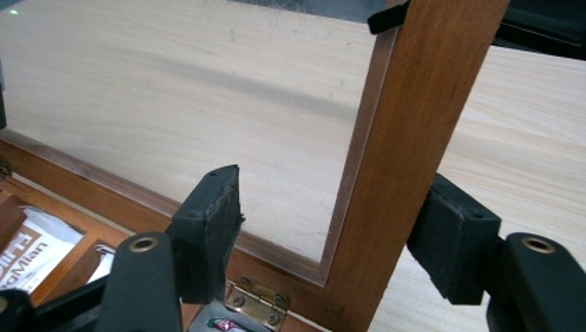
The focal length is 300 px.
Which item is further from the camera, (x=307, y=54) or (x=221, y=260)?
(x=307, y=54)

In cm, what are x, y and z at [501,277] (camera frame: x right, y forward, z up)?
(4.4, 6.3, -2.4)

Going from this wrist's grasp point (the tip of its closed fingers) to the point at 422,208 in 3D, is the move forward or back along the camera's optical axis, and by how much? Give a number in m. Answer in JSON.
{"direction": "back", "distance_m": 0.031}

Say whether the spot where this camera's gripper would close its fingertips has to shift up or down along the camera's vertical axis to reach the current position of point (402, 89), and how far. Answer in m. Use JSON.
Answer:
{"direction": "up", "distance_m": 0.022}

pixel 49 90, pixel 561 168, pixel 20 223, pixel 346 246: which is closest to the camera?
pixel 346 246

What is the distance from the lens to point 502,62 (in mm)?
292

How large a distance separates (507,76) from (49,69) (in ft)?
1.522

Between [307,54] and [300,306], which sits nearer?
[300,306]

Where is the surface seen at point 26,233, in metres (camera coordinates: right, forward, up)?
(-0.144, 0.161, -0.036)

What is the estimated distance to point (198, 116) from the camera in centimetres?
26.4

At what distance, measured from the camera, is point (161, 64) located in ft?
1.034

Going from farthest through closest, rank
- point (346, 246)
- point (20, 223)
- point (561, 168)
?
point (561, 168), point (20, 223), point (346, 246)

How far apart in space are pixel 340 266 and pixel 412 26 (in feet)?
0.207

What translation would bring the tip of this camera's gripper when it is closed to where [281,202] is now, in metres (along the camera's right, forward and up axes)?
(-0.017, 0.096, -0.019)

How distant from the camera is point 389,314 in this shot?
0.164 m

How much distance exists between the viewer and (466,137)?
0.777ft

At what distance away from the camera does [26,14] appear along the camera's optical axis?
399mm

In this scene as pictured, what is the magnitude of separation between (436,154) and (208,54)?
0.307 m

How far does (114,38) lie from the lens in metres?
0.353

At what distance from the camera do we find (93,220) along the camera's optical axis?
0.485ft

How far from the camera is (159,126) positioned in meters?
0.259

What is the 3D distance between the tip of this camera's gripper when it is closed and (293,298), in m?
0.050

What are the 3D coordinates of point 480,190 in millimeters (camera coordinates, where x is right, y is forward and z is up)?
(131, 208, -17)

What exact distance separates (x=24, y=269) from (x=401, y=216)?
184mm

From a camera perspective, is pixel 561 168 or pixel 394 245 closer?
pixel 394 245

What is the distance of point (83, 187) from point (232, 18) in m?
0.282
